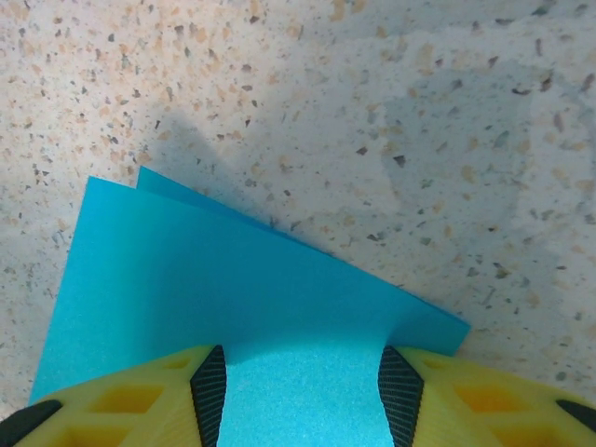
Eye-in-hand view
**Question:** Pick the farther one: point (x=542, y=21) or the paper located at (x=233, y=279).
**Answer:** the paper located at (x=233, y=279)

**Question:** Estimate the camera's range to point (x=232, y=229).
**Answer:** 9.3 centimetres

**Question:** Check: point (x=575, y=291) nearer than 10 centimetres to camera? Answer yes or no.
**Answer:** yes

